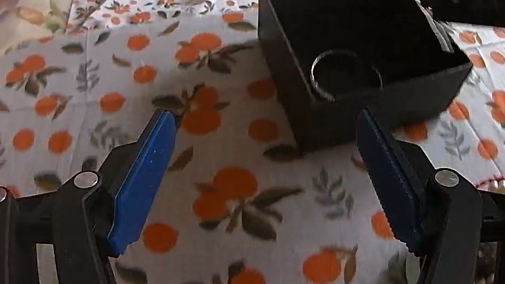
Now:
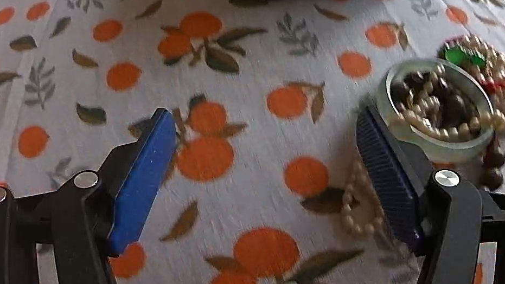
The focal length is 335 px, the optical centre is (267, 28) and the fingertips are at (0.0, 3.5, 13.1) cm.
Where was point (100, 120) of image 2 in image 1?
[140, 282]
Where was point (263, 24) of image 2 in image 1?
[299, 183]
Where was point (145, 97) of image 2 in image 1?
[184, 262]
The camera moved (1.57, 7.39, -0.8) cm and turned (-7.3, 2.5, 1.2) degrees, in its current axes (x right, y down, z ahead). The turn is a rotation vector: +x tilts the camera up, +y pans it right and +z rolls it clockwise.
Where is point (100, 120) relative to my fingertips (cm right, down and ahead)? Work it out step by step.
Match in image 1: (140, 282)
Lens distortion: too large to triangulate
Depth by eye ≈ 15.6 cm
Right of the camera ≈ -8.8 cm
Down from the camera ≈ 4.9 cm
From the fingertips = (right, down, depth) - fingertips = (-8.8, 4.9, 15.6) - (0.0, 3.5, 13.1) = (-8.8, 1.4, 2.5) cm
If I closed now, would that point be between the fingertips? no
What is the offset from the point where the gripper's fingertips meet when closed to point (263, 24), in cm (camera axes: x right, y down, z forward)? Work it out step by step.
Match in image 1: (299, 183)
Lens distortion: too large to triangulate
Depth by eye ≈ 21.3 cm
Right of the camera = (x - centre x) · depth / focal length = (263 - 267) · 21.3 / 335 = -0.3 cm
Down from the camera = (y - centre y) · depth / focal length = (24 - 28) · 21.3 / 335 = -0.3 cm
From the fingertips = (right, down, depth) - fingertips = (-0.3, -0.3, 21.3) - (0.0, 3.5, 13.1) = (-0.3, -3.8, 8.2) cm
If I closed now, would that point be between the fingertips? no
